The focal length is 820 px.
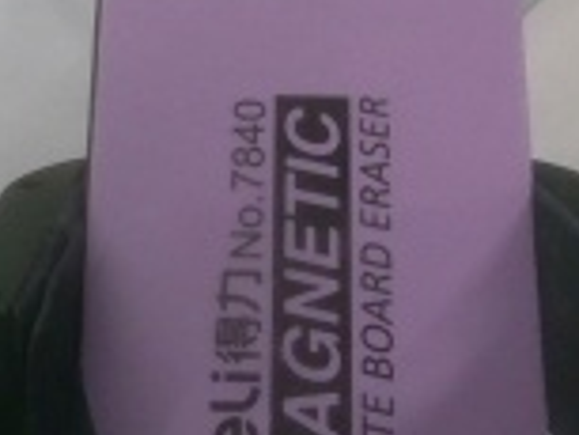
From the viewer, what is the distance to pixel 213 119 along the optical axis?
0.082 m

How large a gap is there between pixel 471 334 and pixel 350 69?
2.9 centimetres

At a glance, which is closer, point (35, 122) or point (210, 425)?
point (210, 425)

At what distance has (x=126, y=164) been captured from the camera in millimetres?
82

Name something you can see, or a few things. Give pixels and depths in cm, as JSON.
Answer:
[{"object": "purple eraser", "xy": [308, 266], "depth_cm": 8.0}]

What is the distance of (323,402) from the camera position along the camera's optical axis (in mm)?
80

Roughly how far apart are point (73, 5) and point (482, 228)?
0.687ft

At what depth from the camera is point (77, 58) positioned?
0.246 metres

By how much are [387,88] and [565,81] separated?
183 mm

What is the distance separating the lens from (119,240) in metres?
0.081

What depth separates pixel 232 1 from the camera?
84 millimetres

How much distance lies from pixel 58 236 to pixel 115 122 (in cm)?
1.3

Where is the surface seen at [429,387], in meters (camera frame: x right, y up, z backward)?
(0.013, -0.016, -0.082)

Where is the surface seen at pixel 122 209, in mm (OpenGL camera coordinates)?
(-17, 1, -81)

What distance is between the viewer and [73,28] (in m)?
0.253

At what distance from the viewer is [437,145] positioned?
0.274 feet

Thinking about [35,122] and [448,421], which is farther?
[35,122]
